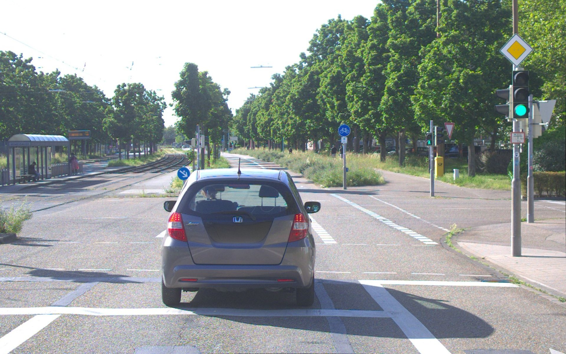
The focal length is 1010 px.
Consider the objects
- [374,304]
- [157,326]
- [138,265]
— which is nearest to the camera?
[157,326]

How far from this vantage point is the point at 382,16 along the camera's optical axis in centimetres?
7763

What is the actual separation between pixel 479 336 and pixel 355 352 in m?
1.51

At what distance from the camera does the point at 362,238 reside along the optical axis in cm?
2162

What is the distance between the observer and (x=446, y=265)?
16.4 metres

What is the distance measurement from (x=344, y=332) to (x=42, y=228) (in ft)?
51.4

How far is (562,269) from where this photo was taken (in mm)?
15501

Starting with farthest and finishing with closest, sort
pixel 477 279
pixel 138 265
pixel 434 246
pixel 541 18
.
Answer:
1. pixel 541 18
2. pixel 434 246
3. pixel 138 265
4. pixel 477 279

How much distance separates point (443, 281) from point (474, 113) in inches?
1602

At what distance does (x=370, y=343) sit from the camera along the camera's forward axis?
354 inches

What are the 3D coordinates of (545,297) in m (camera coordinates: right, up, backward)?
(3.26, -1.52, -12.46)

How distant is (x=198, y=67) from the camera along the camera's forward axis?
5455cm

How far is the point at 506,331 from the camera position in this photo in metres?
9.74

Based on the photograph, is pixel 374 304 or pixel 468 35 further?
pixel 468 35

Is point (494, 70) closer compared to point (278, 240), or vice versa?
point (278, 240)

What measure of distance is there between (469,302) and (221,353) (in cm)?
444

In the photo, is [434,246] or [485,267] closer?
[485,267]

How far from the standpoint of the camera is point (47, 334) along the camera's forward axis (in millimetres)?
9254

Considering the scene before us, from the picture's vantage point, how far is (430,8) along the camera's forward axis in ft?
212

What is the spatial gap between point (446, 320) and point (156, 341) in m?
3.11

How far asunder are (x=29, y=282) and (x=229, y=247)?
13.6 ft

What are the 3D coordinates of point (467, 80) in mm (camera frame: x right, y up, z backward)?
(9385, 4606, -50737)

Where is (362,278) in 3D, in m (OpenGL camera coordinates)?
(1.15, -1.47, -14.33)
